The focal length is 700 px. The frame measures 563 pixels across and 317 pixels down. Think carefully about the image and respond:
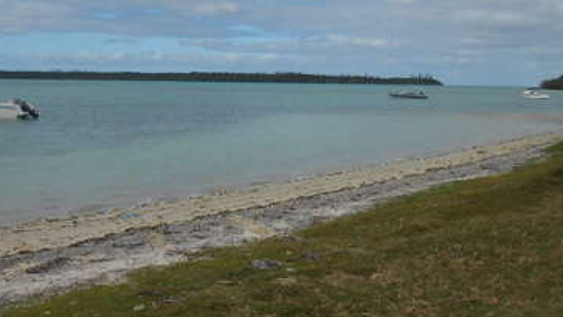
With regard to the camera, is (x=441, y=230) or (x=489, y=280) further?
(x=441, y=230)

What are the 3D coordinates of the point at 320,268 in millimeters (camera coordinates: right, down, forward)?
(550, 1544, 9924)

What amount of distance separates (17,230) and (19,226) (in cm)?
96

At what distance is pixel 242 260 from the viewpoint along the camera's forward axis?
1048 centimetres

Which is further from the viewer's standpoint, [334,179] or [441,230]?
[334,179]

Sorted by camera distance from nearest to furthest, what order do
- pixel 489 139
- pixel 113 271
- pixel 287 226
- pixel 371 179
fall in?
pixel 113 271, pixel 287 226, pixel 371 179, pixel 489 139

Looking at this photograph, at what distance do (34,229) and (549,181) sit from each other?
1280 cm

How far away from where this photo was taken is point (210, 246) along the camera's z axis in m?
13.2

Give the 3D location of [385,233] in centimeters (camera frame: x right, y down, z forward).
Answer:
(185, 134, 1245)

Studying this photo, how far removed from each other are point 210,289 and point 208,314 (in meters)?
0.98

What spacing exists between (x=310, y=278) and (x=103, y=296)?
2650 millimetres

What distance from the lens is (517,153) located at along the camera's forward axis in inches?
1369

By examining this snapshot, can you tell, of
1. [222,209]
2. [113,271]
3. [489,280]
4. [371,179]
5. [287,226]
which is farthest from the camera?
[371,179]

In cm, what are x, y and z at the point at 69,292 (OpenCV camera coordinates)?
(-290, 183, 969)

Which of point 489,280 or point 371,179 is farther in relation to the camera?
point 371,179

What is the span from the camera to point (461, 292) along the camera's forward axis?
8488 millimetres

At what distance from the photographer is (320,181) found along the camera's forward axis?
26759 millimetres

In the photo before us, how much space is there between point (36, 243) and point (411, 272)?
9.66m

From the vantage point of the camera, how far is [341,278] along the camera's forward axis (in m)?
9.33

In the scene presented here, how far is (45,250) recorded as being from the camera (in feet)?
47.5

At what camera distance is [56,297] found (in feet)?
30.1

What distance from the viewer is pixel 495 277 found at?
9.05 m

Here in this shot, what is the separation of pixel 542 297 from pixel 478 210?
5969mm
